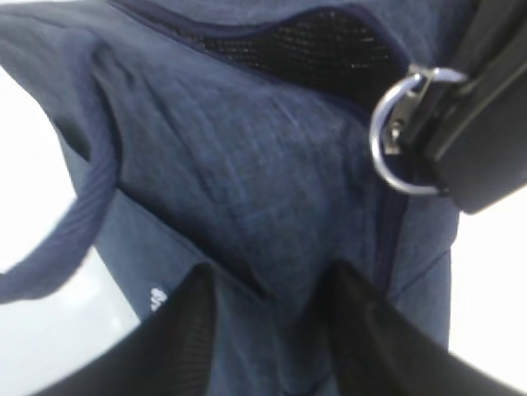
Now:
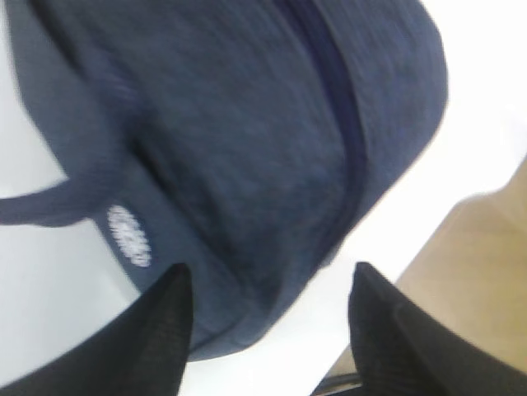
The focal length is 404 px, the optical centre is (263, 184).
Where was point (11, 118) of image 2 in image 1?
[80, 275]
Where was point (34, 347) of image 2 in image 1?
out of view
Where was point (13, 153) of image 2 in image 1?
[83, 311]
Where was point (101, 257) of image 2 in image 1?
out of view
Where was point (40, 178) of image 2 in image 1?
[109, 332]
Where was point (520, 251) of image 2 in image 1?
out of view
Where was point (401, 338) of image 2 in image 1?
on the gripper
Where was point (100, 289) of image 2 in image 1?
out of view
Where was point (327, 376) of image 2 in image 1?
out of view
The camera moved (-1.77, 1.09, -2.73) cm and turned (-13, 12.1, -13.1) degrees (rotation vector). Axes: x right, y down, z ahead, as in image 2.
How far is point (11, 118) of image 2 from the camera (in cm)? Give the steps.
Same point in image 1: (80, 275)
Lens distortion: small
Without the rotation = (80, 275) rotated by (13, -12.1, 13.1) degrees = (-39, 129)
Shift in x = -39 - 11 = -50 px
Pixels from centre = -39 - 263 = -302 px
Depth = (focal length * move right - pixels from centre * move ahead) / shift = (404 * (-1.77) - (-302) * (-2.73)) / (-50) = (-715.08 - 824.46) / (-50) = -1539.54 / (-50) = 30.8 cm
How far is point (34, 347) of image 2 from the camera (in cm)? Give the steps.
Same point in image 1: out of view, so can't triangulate
Depth by eye ≈ 23.6 cm
